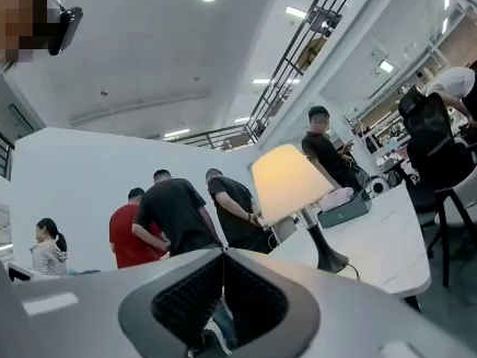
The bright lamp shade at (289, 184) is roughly 162 mm across.
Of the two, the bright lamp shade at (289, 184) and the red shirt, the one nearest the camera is the bright lamp shade.
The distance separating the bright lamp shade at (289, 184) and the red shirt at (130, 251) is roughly 1530 mm.
